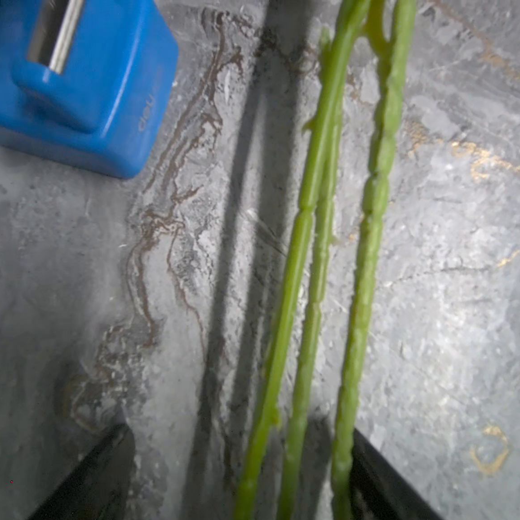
What is the forward (approach-axis) distance from the jaw tips to the bright blue plastic tape dispenser near 50,79?
Answer: Roughly 13 mm.
How far left or right of the fingertips is the bright blue plastic tape dispenser near 50,79?
Answer: 41 mm to the left.
What vertical offset, in the gripper frame, lies between the bright blue plastic tape dispenser near 50,79 and the gripper's approach axis?
Answer: 90 mm up.
